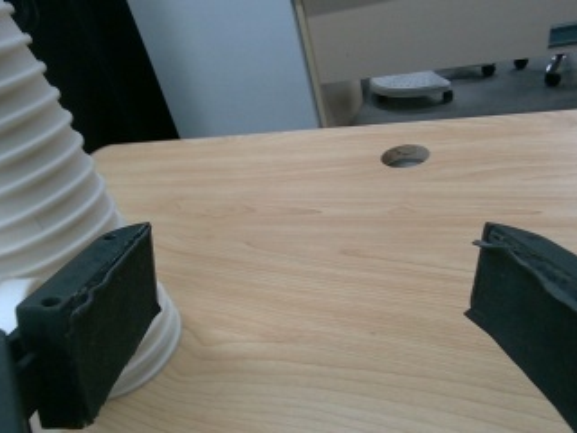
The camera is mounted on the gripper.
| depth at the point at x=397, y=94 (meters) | 1.973 |
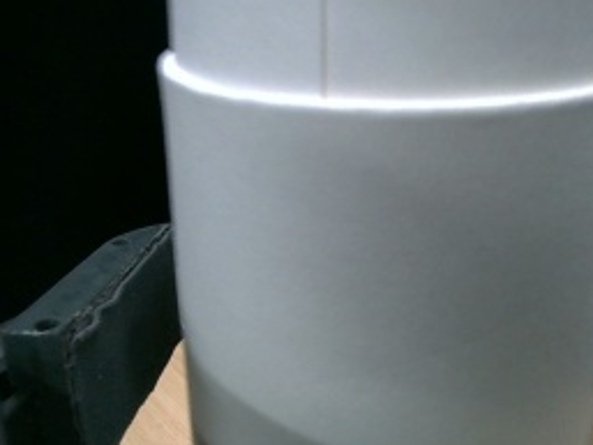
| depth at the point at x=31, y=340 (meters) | 0.066 |
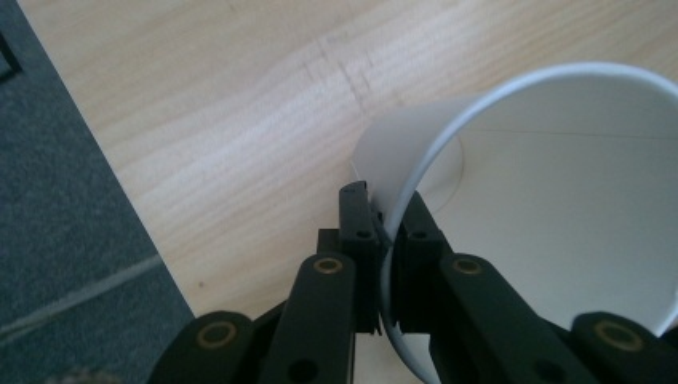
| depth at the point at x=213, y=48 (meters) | 0.200 |
